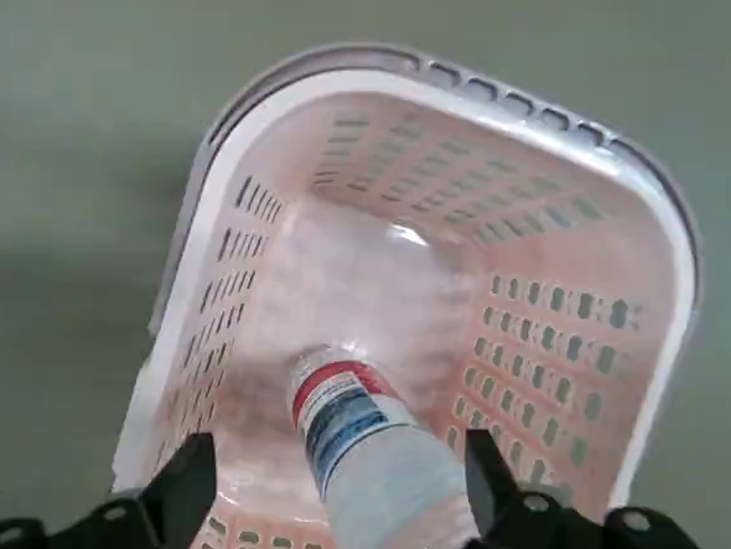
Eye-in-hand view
In camera coordinates, the spot at pixel (250, 368) has a depth of 33 centimetres.
Between the spot at pixel (390, 498) and the spot at pixel (511, 242), the greater distance from the camera belongs to the spot at pixel (511, 242).
Seen from the camera, the pink basket at (333, 294) lies at a depth of 34 centimetres.
